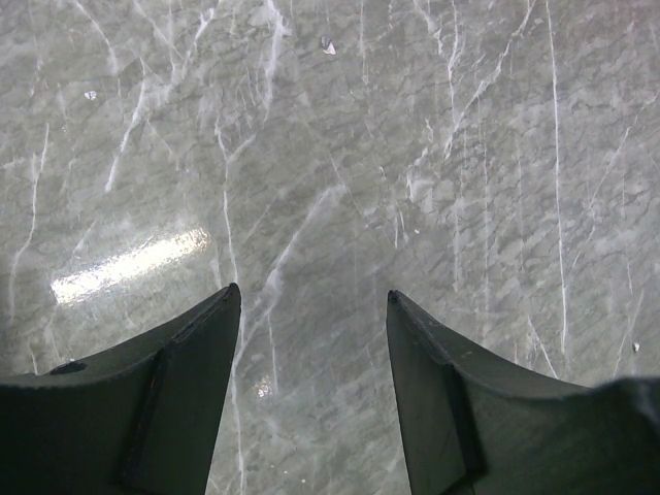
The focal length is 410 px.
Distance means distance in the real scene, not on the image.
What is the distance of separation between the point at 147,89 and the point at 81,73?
4.3 cm

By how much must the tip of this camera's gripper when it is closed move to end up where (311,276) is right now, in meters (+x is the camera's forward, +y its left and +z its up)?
(0.155, 0.007, -0.002)

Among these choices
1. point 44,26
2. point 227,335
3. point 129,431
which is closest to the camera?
point 129,431

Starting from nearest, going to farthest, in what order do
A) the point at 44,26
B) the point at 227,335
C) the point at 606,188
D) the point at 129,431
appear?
the point at 129,431 → the point at 227,335 → the point at 44,26 → the point at 606,188

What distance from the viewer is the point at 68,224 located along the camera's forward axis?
0.267 m

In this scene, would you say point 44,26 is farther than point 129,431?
Yes

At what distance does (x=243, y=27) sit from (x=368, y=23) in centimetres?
10.0

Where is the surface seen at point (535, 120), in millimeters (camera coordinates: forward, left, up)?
(357, -185, 116)

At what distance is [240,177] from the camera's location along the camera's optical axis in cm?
29.5

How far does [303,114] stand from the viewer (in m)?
0.307

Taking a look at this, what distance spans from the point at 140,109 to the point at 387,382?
0.887ft

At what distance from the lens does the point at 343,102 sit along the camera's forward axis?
31.5cm

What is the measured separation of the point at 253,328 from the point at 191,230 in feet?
0.272

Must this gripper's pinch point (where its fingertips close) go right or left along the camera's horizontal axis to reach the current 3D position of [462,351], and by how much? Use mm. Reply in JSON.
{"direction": "right", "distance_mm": 36}

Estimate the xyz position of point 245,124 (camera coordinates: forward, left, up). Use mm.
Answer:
(297, 61, 93)

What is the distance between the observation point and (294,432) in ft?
0.969

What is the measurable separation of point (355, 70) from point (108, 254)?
9.01 inches

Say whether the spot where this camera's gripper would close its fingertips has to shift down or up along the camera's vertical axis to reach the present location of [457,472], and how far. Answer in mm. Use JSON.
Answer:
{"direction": "down", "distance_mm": 22}

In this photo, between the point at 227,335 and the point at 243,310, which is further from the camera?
the point at 243,310

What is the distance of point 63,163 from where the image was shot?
26.8 centimetres

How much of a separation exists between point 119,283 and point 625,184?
0.445 meters

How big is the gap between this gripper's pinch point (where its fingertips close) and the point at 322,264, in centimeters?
15.7

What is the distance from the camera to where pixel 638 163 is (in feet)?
1.258

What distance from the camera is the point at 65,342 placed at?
0.864ft

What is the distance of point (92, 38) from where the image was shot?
27.6cm

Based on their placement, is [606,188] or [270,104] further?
[606,188]

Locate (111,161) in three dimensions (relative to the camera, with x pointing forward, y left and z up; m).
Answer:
(0.275, 0.149, 0.061)
